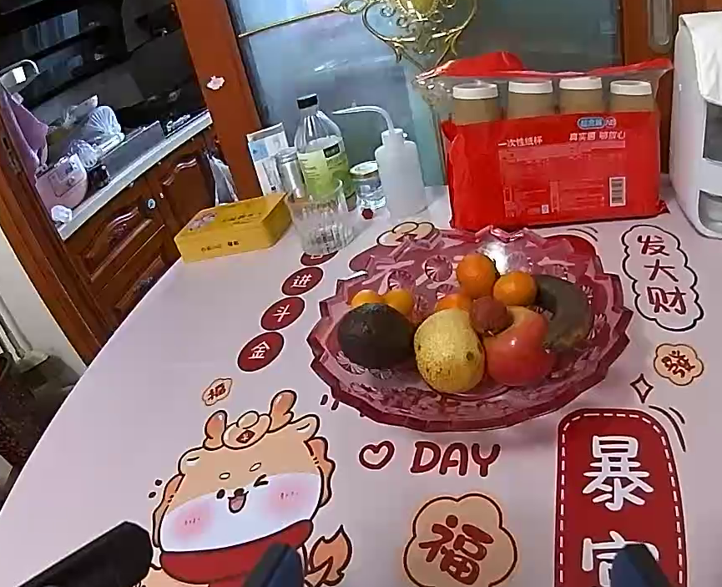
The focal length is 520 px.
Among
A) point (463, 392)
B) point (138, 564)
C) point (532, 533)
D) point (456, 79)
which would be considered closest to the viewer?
point (138, 564)

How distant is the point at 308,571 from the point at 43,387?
1.521 m

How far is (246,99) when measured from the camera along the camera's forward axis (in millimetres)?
845

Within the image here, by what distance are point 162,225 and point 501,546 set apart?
1773 millimetres

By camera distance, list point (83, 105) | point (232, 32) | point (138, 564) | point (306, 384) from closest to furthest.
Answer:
point (138, 564), point (306, 384), point (232, 32), point (83, 105)

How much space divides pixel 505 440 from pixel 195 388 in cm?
34.9

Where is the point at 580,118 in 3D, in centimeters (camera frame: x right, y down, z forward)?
(25.4, -22.9, 56.3)

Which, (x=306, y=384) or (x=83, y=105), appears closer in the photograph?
(x=306, y=384)

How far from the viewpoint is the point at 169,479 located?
45.1 centimetres

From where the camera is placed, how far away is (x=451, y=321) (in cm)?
41.5

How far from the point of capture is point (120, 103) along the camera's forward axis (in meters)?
2.192

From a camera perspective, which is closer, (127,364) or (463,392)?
(463,392)

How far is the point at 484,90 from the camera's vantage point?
57.5cm

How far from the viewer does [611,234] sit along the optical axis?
1.980ft

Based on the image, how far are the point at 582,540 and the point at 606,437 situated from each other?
3.81 inches

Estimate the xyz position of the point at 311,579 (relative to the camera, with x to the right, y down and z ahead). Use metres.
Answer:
(-0.043, 0.204, 0.329)

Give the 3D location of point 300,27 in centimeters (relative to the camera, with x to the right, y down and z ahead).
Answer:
(-11.7, -44.9, 77.2)

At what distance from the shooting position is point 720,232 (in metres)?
0.539

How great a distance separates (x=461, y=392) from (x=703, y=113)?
430 mm

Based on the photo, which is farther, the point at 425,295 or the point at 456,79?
the point at 456,79

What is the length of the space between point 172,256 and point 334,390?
1639mm

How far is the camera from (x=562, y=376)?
394 millimetres

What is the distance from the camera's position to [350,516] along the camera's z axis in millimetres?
367
